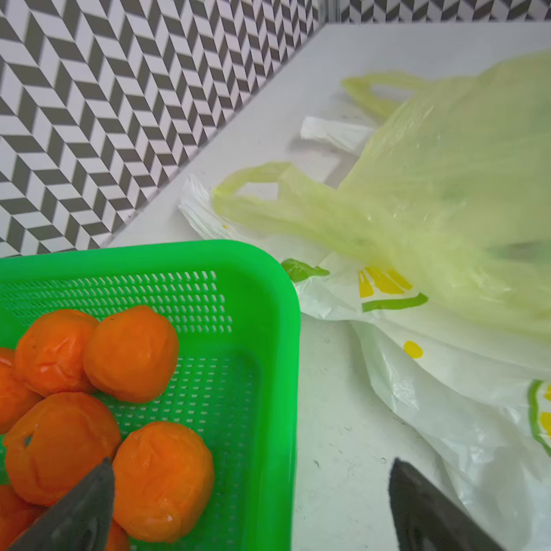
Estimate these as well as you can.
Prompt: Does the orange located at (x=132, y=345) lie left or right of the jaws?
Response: left

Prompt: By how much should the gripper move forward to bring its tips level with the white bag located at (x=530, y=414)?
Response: approximately 56 millimeters

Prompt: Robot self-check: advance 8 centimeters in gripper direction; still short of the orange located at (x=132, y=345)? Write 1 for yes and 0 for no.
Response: 1

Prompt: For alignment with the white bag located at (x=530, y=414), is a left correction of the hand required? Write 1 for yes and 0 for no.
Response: 0

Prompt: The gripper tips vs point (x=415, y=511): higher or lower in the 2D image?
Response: higher

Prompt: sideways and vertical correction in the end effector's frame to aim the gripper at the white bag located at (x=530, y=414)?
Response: 158 millimeters to the right / 40 millimeters down

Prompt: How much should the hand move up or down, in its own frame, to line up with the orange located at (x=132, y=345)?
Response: 49 millimeters down

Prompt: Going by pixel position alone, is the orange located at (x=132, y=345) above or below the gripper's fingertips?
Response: above

